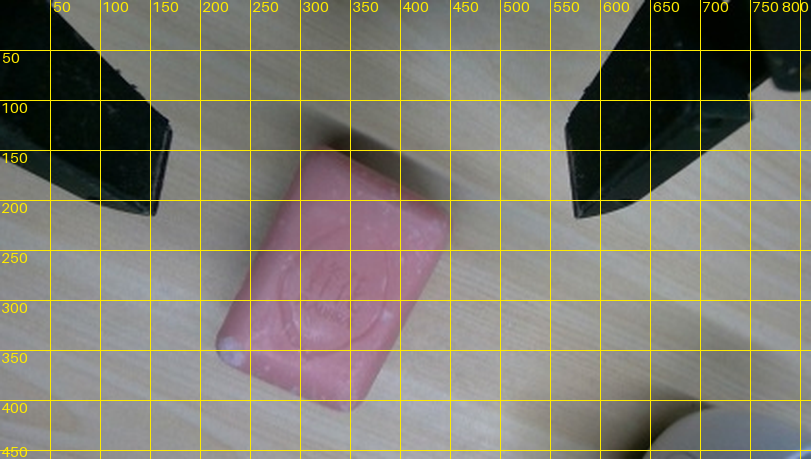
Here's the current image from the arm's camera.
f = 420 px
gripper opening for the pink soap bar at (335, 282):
5 cm
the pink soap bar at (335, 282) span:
7 cm
